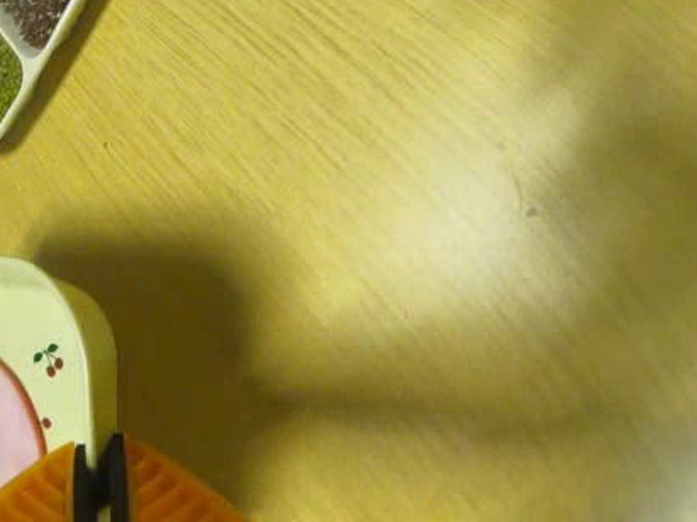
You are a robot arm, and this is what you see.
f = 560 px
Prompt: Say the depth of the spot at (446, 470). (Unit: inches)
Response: 7 inches

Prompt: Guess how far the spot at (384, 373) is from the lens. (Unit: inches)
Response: 7 inches

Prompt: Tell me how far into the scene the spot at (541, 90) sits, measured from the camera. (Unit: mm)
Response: 143 millimetres

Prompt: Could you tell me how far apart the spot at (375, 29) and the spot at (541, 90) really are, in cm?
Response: 6 centimetres

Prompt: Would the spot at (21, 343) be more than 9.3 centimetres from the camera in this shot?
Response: yes

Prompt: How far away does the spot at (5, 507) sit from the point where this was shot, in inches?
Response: 3 inches

